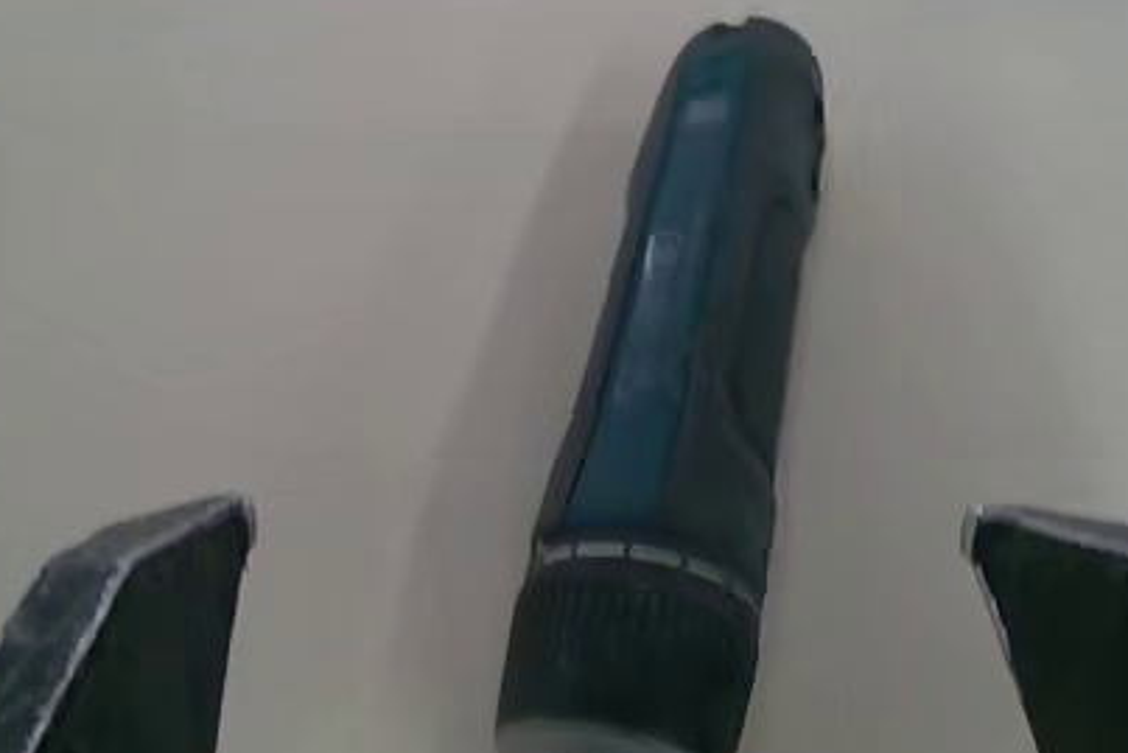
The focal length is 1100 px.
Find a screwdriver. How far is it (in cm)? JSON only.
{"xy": [628, 681], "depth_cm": 14.7}
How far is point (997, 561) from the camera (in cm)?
9.9
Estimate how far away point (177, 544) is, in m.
0.083
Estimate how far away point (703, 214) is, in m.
0.197
